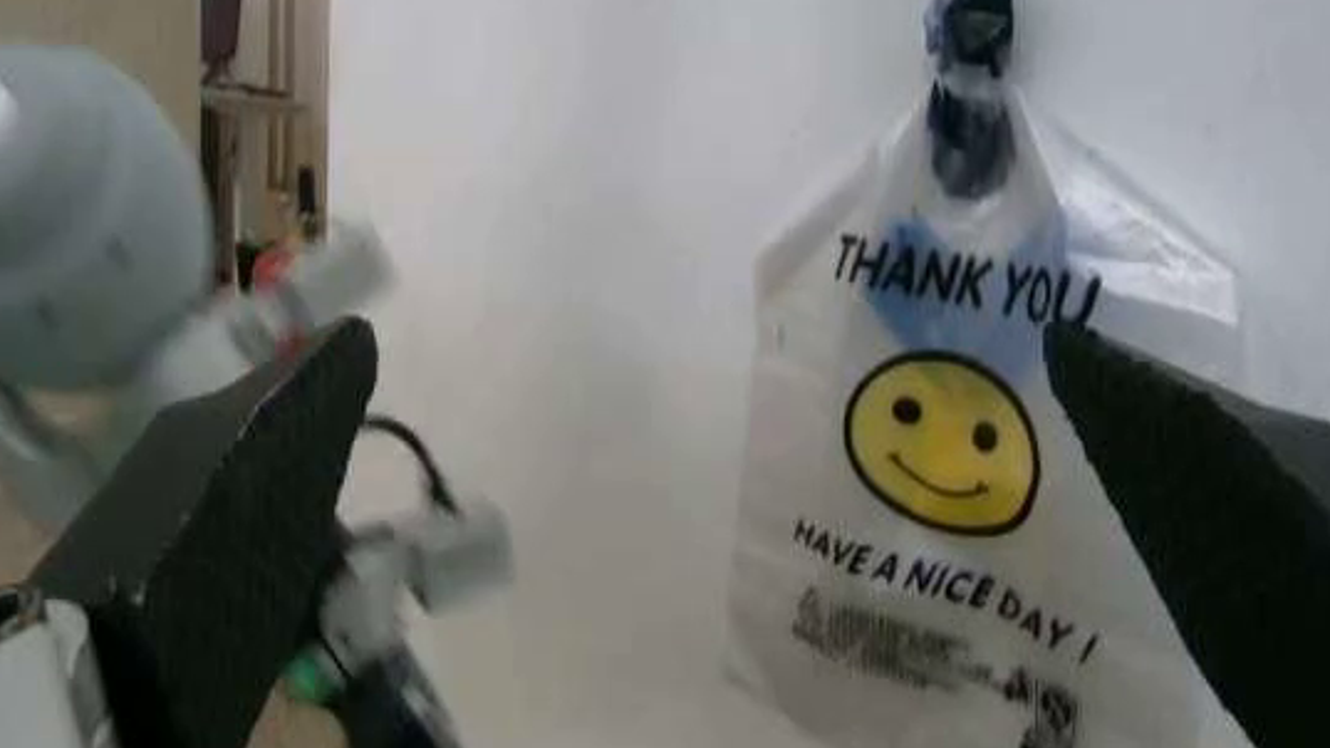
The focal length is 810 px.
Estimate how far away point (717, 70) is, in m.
0.621
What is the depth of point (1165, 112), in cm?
43.2
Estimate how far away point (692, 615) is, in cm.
65.5
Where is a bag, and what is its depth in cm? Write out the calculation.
Location: (947, 613)
Edges: (759, 301), (1238, 339)
Size in pixels = sqrt((1238 - 759)^2 + (339 - 301)^2) = 481 px
Actual size ≈ 28.7 cm
Depth = focal length * actual size / size in pixels = 810 * 28.7 / 481 = 48.3 cm
